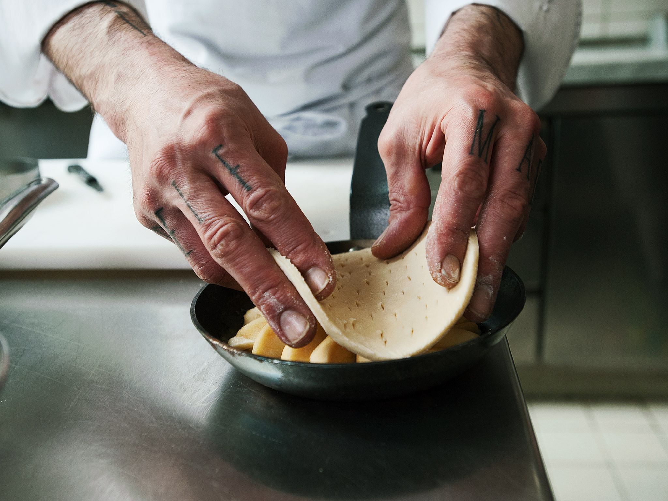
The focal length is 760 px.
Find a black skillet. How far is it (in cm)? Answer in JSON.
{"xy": [369, 374], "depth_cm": 35.9}
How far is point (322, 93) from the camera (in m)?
0.784
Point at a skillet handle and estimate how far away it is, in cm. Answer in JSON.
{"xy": [370, 178], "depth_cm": 56.5}
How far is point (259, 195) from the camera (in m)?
0.412
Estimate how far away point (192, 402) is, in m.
0.413
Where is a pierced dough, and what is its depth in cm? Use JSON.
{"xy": [387, 300], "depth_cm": 43.0}
